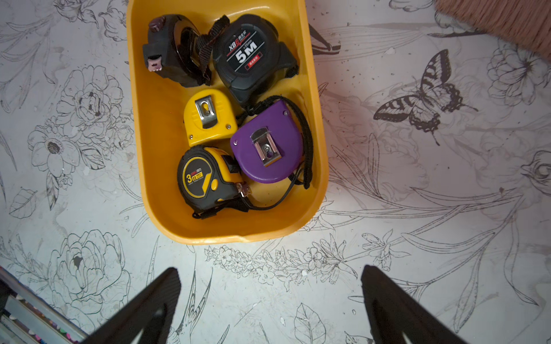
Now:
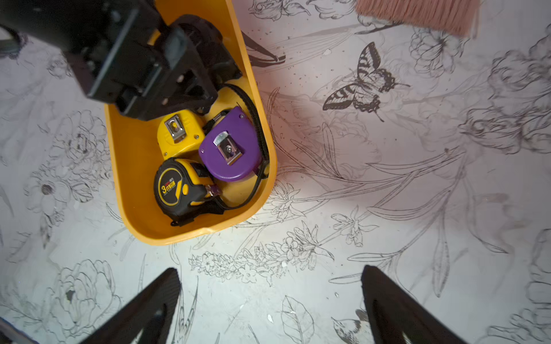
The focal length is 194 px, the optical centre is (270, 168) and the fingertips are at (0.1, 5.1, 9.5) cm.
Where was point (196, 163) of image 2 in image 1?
[227, 155]
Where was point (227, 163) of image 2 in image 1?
[263, 163]
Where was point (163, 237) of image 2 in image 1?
[187, 235]
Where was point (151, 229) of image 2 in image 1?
[174, 222]
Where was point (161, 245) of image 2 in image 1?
[186, 244]
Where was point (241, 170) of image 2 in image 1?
[277, 174]
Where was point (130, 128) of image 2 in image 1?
[154, 100]
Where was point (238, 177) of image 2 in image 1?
[272, 180]
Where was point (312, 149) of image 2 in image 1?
[354, 160]
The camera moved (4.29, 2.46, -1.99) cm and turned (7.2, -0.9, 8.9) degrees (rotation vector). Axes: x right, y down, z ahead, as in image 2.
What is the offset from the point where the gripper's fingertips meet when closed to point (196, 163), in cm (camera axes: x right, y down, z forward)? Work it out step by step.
Same point in image 1: (227, 155)
Lens distortion: small
Without the rotation = (227, 155) rotated by (-7.2, 0.9, -8.9) degrees = (231, 186)
Disparity in x = 231 − 196 = 35 px
Pixels from centre = 231 − 270 = -39 px
Depth = (focal length × move right − pixels from centre × move ahead) ÷ disparity = (194 × 4.29 − (-39) × (-1.99)) ÷ 35 = (832.26 − 77.61) ÷ 35 = 754.65 ÷ 35 = 21.6 cm
Right of the camera = (x − centre x) × depth ÷ focal length = (196 − 270) × 21.6 ÷ 194 = -8.2 cm
Down from the camera = (y − centre y) × depth ÷ focal length = (163 − 168) × 21.6 ÷ 194 = -0.6 cm
From the fingertips = (right, down, depth) − fingertips = (-8.2, -0.6, 21.6) − (0.1, 5.1, 9.5) = (-8.3, -5.7, 12.1) cm
Between the fingers? no
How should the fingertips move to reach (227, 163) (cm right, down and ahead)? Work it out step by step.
Same point in image 1: (263, 163)
Lens distortion: small
Without the rotation = (263, 163) rotated by (-7.2, 0.9, -8.9) degrees = (267, 188)
Disparity in x = 267 − 227 = 40 px
Pixels from centre = 267 − 270 = -3 px
Depth = (focal length × move right − pixels from centre × move ahead) ÷ disparity = (194 × 4.29 − (-3) × (-1.99)) ÷ 40 = (832.26 − 5.97) ÷ 40 = 826.29 ÷ 40 = 20.7 cm
Right of the camera = (x − centre x) × depth ÷ focal length = (227 − 270) × 20.7 ÷ 194 = -4.6 cm
Down from the camera = (y − centre y) × depth ÷ focal length = (163 − 168) × 20.7 ÷ 194 = -0.5 cm
From the fingertips = (right, down, depth) − fingertips = (-4.6, -0.5, 20.7) − (0.1, 5.1, 9.5) = (-4.7, -5.6, 11.2) cm
Between the fingers? no
